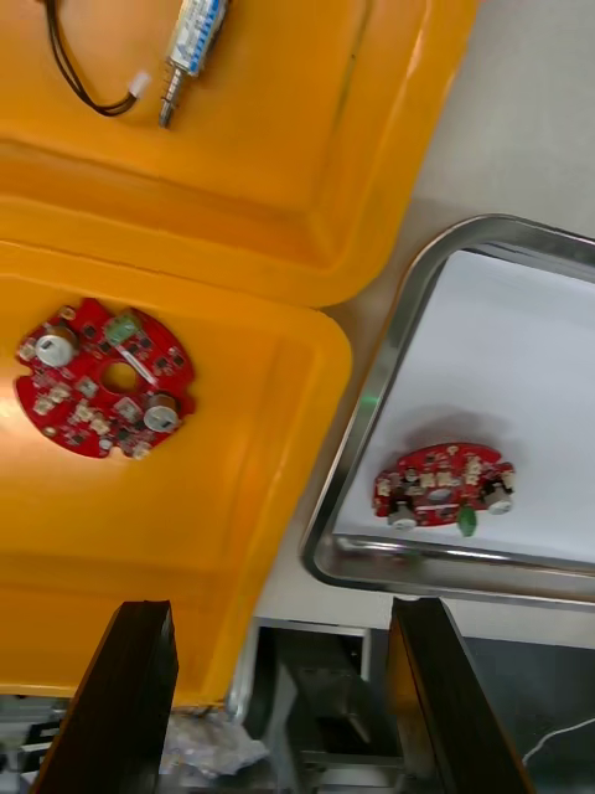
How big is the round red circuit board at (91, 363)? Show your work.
Actual size: about 9.1 cm
Edge pixels: (53, 315), (156, 446)
Size in pixels = sqrt((156 - 53)^2 + (446 - 315)^2) = 167 px
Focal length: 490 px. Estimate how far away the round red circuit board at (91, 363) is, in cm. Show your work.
Distance = focal length * actual size / size in pixels = 490 * 9.1 / 167 = 26.7 cm
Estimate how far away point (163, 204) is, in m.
0.197
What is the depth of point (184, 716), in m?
1.706
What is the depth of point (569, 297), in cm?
26.3
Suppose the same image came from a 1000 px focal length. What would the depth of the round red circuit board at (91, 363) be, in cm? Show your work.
Distance = focal length * actual size / size in pixels = 1000 * 9.1 / 167 = 54.5 cm
